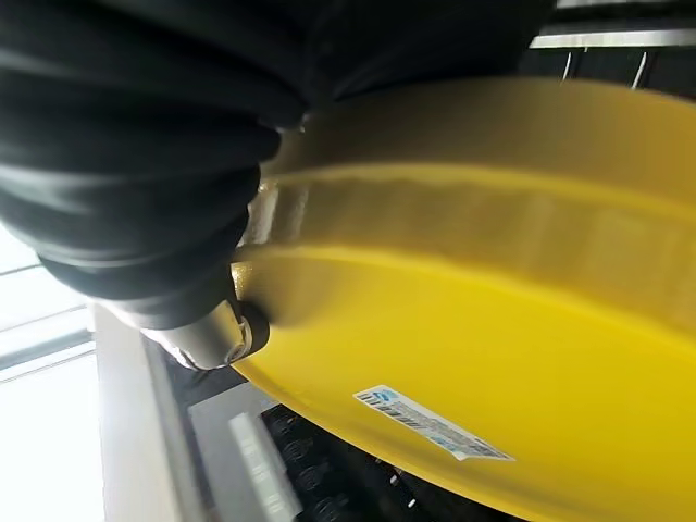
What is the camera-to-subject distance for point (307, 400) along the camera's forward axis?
0.637 ft

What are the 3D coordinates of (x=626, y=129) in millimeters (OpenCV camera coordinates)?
(41, -21, 48)

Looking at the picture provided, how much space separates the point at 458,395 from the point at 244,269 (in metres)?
0.096

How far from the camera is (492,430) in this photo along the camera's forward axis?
0.147m

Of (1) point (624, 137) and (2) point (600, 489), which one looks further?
(2) point (600, 489)

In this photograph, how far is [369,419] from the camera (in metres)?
0.183

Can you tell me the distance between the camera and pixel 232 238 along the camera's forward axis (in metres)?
0.068

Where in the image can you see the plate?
(489, 326)

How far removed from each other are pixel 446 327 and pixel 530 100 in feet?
0.218

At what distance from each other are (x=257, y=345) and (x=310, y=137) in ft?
0.262

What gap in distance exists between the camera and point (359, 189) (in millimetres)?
64

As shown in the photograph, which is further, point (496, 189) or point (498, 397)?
point (498, 397)

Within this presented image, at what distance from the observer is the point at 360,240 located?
0.199 feet

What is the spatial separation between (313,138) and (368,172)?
0.020 m

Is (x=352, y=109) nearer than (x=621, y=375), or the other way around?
(x=352, y=109)

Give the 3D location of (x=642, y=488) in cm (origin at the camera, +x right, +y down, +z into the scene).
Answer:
(12.5, 8.5, 13.6)

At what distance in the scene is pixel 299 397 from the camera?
193 mm

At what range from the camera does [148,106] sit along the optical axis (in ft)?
0.136
